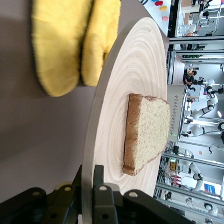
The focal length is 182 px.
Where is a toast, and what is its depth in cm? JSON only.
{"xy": [147, 131], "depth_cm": 26.8}
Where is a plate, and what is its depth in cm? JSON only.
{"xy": [105, 106], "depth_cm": 12.7}
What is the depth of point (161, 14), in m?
1.01
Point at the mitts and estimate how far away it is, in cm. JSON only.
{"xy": [72, 41], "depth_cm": 27.8}
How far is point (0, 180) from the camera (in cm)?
21.5
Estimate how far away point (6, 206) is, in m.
0.10
